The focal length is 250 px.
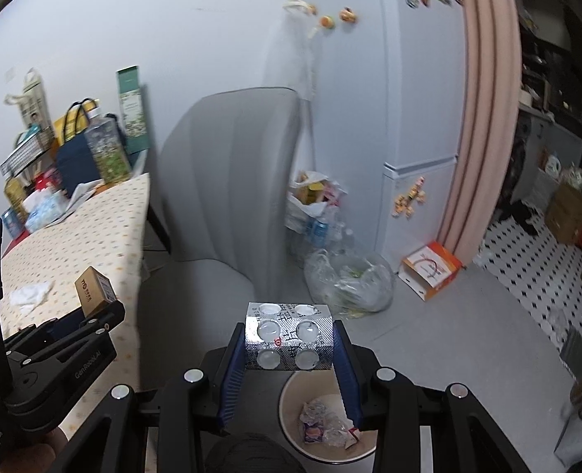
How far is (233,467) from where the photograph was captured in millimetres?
237

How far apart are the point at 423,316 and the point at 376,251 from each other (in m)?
0.367

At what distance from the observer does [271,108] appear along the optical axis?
1.371 feet

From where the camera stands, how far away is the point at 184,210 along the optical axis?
66.8 centimetres

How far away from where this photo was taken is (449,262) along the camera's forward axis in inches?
41.97

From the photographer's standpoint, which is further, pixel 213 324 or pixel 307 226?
pixel 307 226

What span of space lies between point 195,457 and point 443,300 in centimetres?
125.7

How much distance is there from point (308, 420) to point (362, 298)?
1.611ft

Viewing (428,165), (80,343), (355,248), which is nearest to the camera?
(80,343)

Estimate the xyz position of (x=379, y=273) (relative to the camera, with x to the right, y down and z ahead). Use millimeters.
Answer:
(317, 127, 865)

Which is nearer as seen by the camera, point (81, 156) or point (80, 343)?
point (80, 343)

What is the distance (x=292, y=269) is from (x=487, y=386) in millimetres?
1081

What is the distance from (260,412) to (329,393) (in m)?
0.312

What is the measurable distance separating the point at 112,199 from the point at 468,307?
1.421 meters

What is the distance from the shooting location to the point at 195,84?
85.7 cm

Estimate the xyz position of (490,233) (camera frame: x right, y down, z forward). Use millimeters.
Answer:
(1385, -61, 1360)

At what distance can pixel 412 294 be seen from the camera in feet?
3.513

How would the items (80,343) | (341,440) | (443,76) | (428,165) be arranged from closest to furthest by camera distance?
(80,343) → (341,440) → (443,76) → (428,165)

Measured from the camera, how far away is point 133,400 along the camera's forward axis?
5.5cm

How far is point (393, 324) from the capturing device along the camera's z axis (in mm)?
966

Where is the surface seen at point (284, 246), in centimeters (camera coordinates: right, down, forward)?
(-1.1, 1.7, 44.3)

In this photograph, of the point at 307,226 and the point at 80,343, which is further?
the point at 307,226

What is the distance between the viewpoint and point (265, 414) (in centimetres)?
72.8
